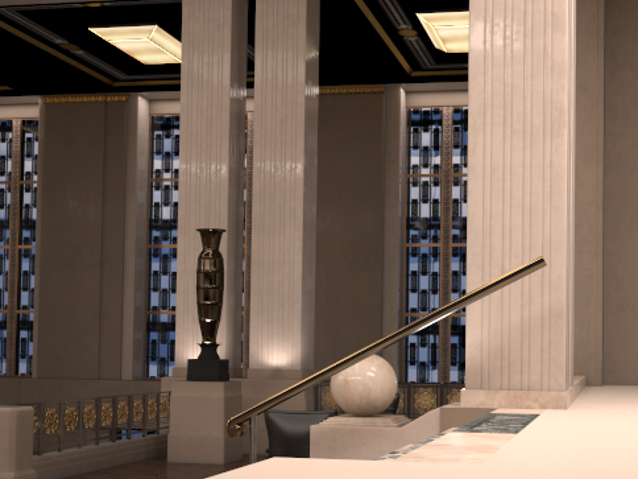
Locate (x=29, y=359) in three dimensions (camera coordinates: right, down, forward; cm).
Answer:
(-593, 248, 2408)

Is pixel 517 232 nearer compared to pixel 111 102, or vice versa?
pixel 517 232

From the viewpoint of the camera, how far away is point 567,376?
327 inches

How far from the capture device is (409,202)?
73.6ft

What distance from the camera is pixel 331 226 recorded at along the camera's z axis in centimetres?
2208

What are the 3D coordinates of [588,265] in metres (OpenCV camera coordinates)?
(3.18, 0.31, 13.57)

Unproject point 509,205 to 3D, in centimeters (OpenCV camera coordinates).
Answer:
(134, -24, 816)

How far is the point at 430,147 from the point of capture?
22.4 metres

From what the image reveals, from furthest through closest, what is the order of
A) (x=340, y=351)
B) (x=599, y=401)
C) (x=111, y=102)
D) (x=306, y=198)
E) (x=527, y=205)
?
(x=111, y=102)
(x=340, y=351)
(x=306, y=198)
(x=599, y=401)
(x=527, y=205)

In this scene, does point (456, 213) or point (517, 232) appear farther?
point (456, 213)

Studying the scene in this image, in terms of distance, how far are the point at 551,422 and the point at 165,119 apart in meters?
18.3

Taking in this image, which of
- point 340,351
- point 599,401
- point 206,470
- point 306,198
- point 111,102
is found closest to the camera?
point 599,401

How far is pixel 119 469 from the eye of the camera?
12886mm

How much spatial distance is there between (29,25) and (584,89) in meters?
9.67

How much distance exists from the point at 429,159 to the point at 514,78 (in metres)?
14.2

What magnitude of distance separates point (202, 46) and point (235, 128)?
1.17 meters

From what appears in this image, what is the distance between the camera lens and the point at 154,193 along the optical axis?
2374 cm

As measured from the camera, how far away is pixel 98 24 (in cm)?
1909

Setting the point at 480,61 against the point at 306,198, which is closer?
the point at 480,61

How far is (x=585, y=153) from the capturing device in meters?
13.7

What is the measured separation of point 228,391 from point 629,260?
5.15 metres

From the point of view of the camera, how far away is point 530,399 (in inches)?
314

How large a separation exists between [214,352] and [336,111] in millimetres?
9224
